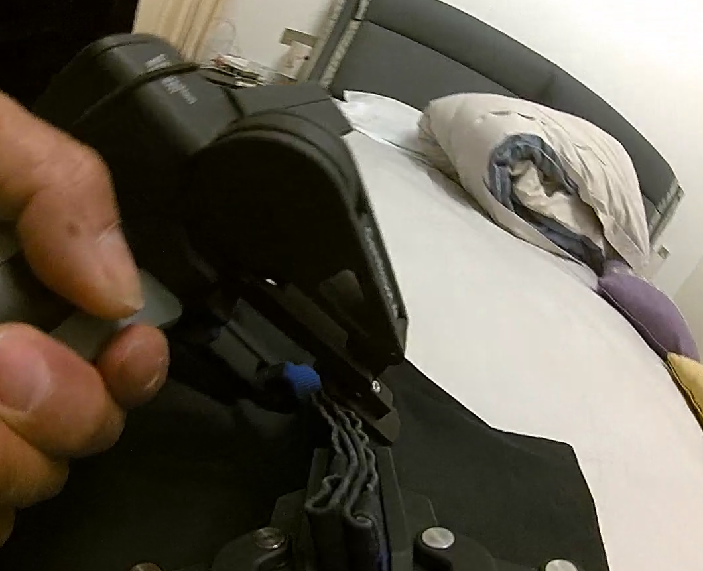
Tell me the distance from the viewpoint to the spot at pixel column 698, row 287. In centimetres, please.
167.9 cm

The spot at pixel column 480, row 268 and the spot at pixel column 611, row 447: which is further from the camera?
The spot at pixel column 480, row 268

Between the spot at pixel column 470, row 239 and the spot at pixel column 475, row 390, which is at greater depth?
The spot at pixel column 470, row 239

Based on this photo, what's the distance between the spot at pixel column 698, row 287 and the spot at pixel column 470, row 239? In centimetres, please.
200.7 cm

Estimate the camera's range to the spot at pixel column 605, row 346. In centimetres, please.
59.3 cm

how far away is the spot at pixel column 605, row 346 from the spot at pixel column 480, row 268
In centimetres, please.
27.4 cm

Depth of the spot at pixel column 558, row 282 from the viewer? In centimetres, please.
76.3 cm

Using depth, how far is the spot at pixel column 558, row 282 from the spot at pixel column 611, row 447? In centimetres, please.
48.2 cm

